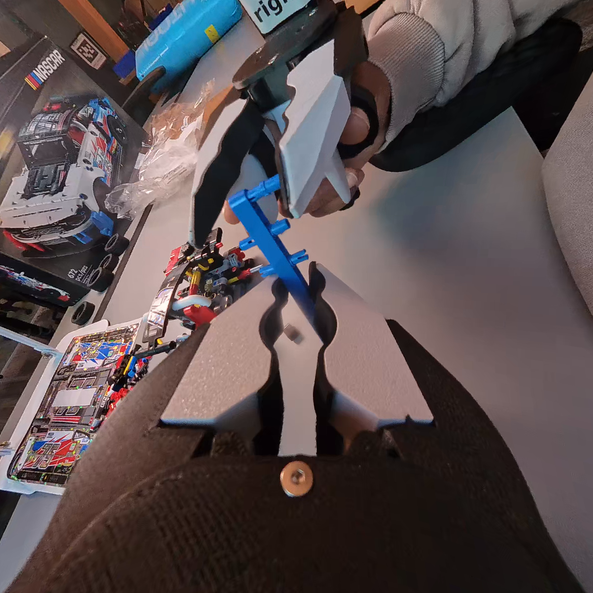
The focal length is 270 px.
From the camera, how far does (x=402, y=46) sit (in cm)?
18.5

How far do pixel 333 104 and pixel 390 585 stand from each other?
13.7 centimetres

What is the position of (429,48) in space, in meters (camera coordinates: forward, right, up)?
(0.187, 0.094, 0.175)

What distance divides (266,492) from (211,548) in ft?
0.035

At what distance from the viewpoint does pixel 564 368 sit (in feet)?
0.437

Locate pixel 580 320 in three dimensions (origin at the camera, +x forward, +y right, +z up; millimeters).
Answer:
(138, 148, -13)

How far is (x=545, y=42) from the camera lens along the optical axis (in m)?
0.207

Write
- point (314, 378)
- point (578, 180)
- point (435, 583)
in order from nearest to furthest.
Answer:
point (435, 583), point (578, 180), point (314, 378)

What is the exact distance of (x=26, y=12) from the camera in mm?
3447

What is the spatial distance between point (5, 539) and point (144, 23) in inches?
148.99

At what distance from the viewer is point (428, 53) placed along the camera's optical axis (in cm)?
18.9

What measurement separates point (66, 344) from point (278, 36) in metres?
0.548

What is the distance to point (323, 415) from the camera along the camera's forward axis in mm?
183

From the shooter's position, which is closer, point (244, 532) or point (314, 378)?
point (244, 532)

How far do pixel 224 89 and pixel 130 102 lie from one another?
49.0 centimetres

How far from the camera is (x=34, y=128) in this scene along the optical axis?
46.9cm

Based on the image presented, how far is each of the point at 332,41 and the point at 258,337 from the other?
0.478ft

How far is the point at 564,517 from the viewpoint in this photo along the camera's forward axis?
0.371 ft

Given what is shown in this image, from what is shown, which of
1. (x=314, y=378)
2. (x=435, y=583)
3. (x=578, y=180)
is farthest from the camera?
(x=314, y=378)

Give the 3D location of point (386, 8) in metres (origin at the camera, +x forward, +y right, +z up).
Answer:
(0.197, 0.067, 0.213)

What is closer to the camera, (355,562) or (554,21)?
(355,562)

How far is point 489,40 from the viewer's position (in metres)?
0.203

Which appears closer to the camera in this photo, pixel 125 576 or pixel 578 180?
pixel 125 576
